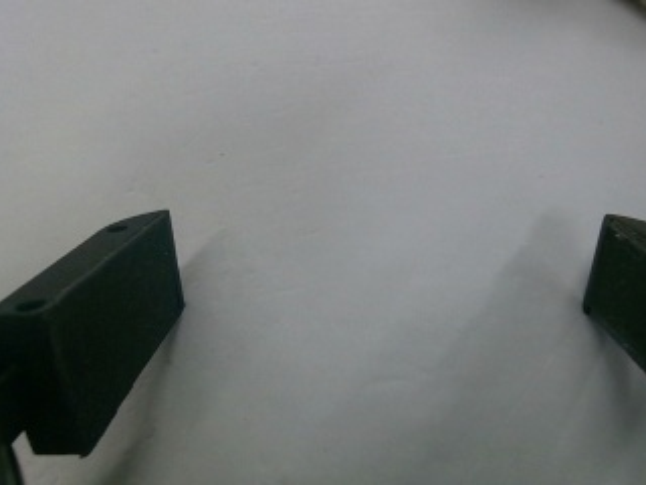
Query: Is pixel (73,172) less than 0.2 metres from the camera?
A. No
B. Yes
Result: B.
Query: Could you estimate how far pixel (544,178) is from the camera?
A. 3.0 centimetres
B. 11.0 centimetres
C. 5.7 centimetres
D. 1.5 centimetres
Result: B.
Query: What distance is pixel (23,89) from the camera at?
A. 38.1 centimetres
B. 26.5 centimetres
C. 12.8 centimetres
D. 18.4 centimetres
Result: C.
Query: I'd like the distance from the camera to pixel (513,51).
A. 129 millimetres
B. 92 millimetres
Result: A.
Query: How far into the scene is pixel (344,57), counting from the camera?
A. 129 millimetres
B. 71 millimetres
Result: A.
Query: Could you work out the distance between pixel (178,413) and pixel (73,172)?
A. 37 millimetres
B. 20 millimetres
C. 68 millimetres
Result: C.
